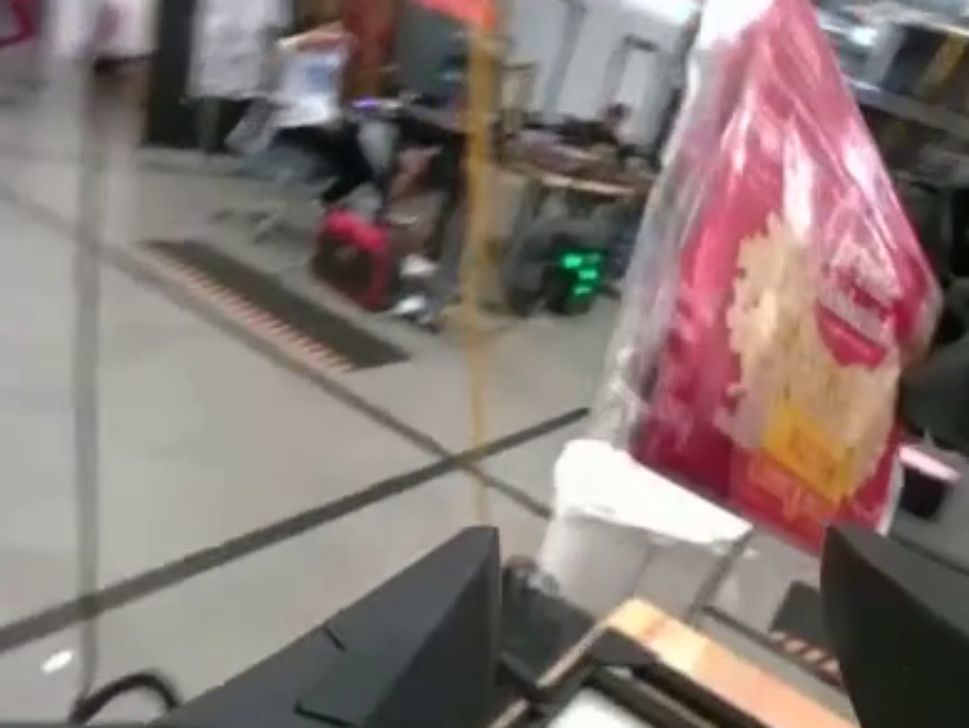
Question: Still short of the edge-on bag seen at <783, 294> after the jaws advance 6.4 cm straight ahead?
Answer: yes

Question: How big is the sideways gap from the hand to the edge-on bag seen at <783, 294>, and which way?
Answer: right: 0.039 m

